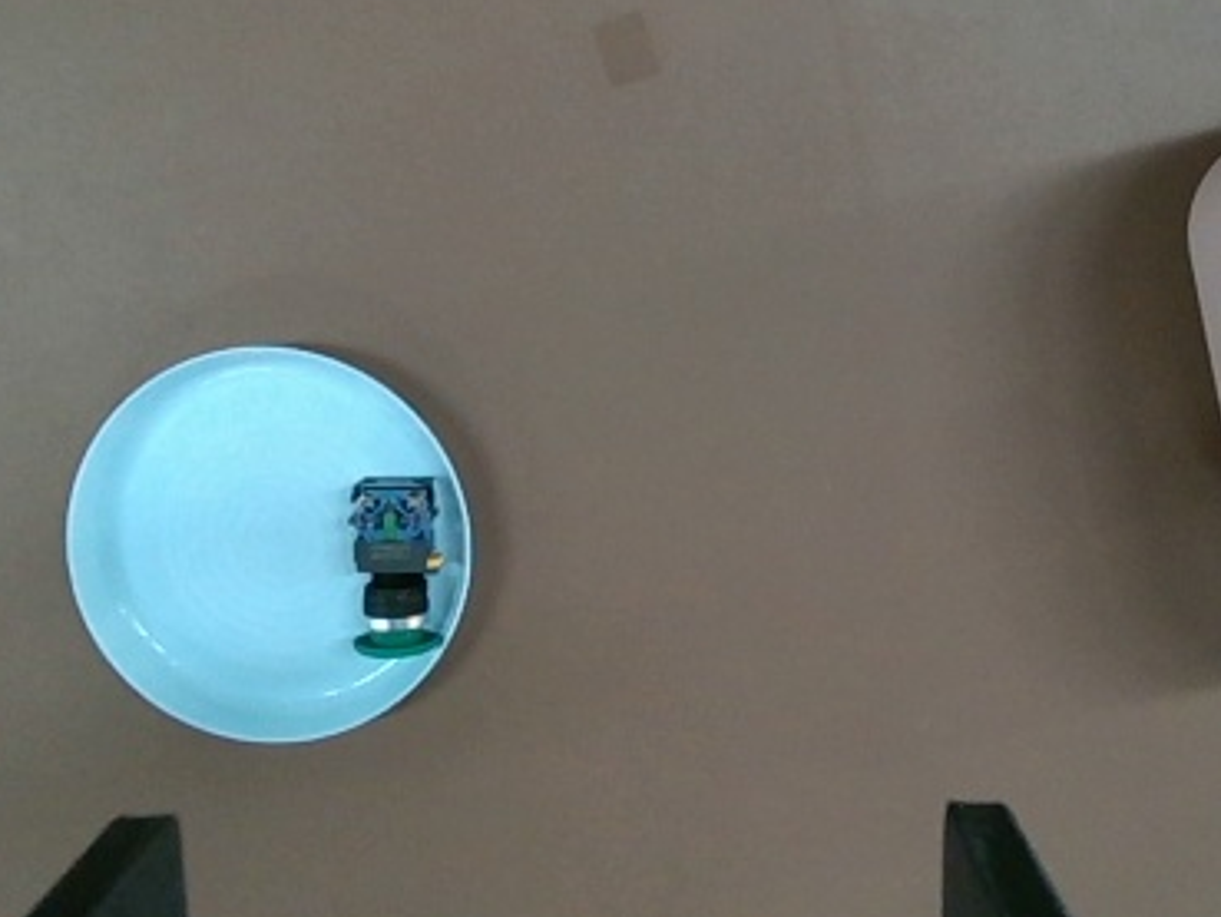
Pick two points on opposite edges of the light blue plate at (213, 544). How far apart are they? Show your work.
True size ≈ 18.1 cm
Opposite edges: (269, 349), (269, 739)
Apparent size = 739 - 349 = 390 px
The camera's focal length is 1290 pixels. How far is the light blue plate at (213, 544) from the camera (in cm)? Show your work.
Depth = focal length · true size / apparent size = 1290 · 18.1 / 390 = 59.9 cm
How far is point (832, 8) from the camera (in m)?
0.571
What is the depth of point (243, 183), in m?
0.581
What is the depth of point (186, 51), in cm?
57.6
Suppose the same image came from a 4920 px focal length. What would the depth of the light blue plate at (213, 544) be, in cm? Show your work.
Depth = focal length · true size / apparent size = 4920 · 18.1 / 390 = 228.3 cm
